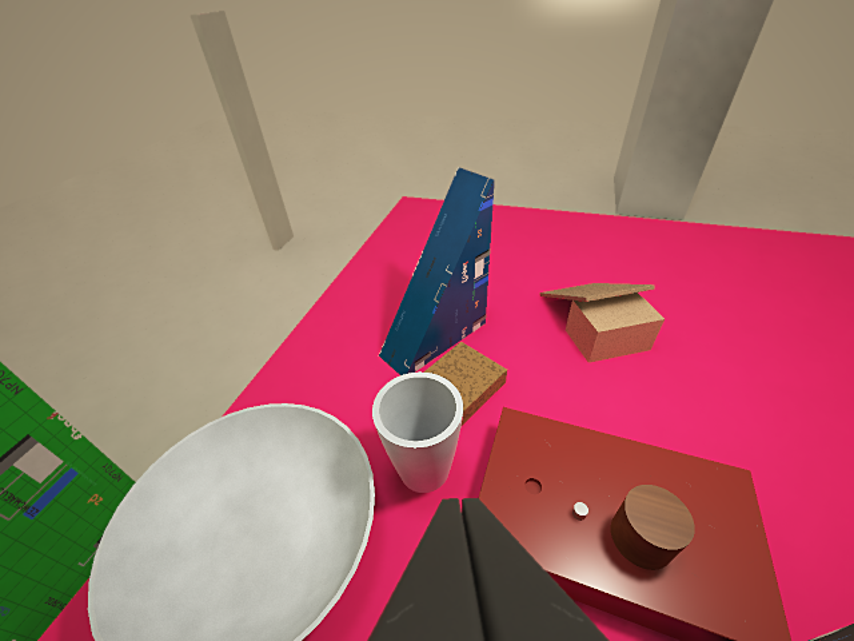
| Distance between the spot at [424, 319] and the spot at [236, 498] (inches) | 9.0in |
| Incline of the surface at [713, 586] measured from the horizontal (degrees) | 0° |
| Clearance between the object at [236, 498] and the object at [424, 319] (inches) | 4.1in |
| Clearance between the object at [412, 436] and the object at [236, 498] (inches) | 0.6in |
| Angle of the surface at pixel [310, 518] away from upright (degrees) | 88° |
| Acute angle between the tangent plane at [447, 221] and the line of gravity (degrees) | 36° |
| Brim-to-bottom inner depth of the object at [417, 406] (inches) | 3.4in |
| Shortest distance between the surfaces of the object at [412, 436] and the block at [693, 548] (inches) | 1.0in |
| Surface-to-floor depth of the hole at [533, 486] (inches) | 0.2in |
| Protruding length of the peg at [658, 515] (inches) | 1.4in |
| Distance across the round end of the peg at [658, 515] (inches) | 1.5in |
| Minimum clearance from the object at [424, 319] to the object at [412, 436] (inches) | 3.2in |
